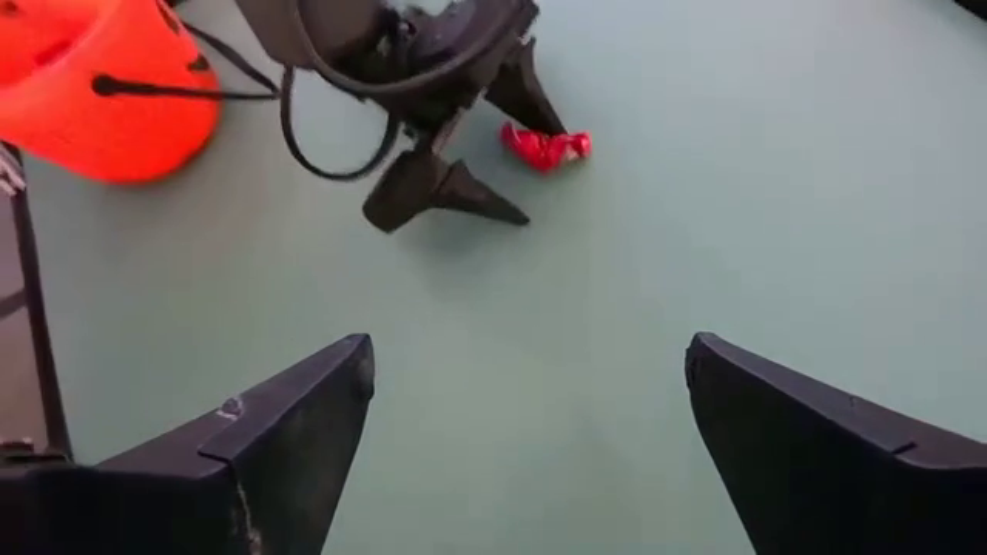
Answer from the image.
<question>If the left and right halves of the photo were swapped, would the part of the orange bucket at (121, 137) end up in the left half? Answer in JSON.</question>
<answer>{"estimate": "no"}</answer>
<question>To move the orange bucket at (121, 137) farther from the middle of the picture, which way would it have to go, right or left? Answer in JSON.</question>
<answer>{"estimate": "left"}</answer>
